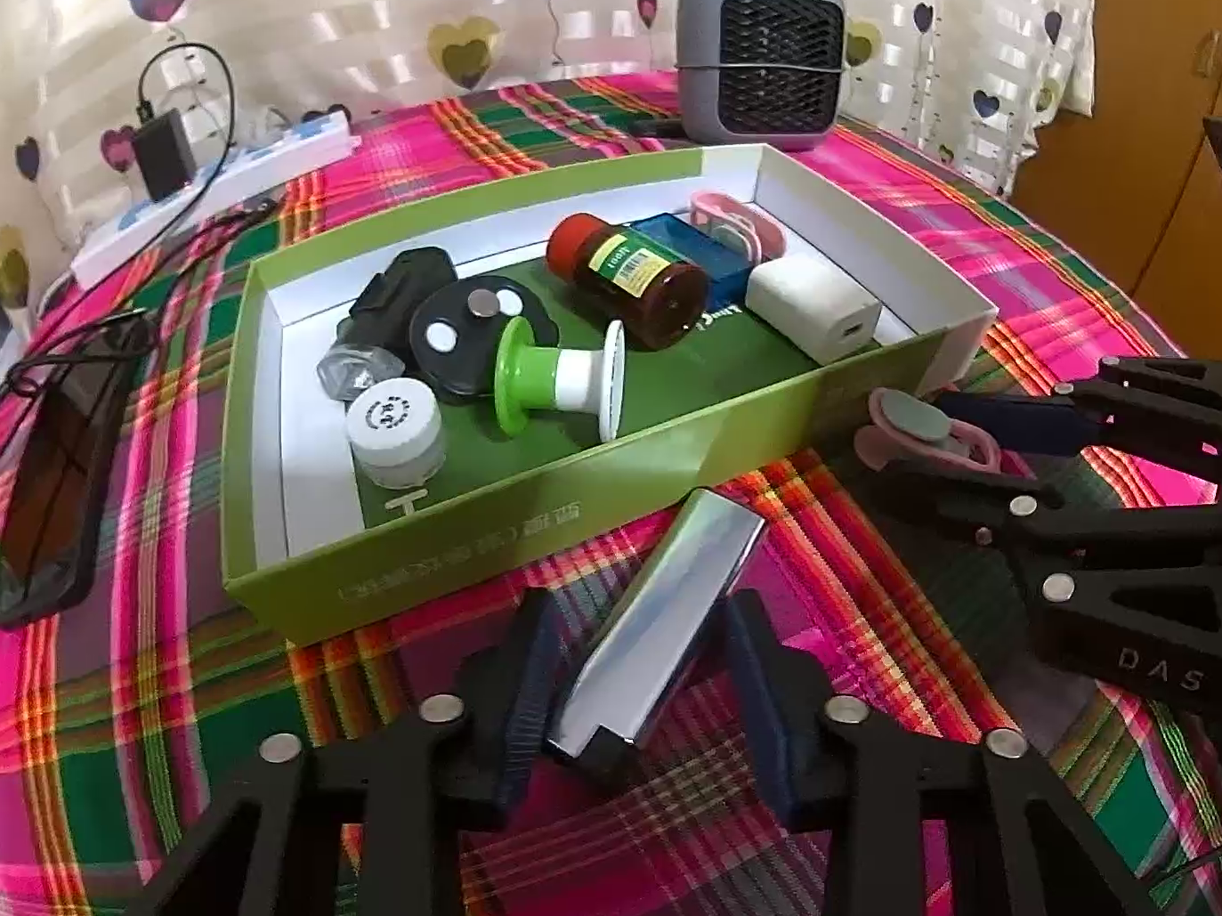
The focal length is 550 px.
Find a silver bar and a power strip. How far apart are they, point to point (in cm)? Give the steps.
Silver bar: at (646, 644), depth ≈ 11.4 cm
Power strip: at (319, 141), depth ≈ 29.8 cm
Offset in the image plane ≈ 35.7 cm
Depth offset = 29.8 - 11.4 = 18.4 cm
Total distance = sqrt(offset in the image plane^2 + depth offset^2) = sqrt(35.7^2 + 18.4^2) = 40.2 cm
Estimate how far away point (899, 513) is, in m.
0.14
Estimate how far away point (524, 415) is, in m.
0.15
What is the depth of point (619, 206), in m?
0.23
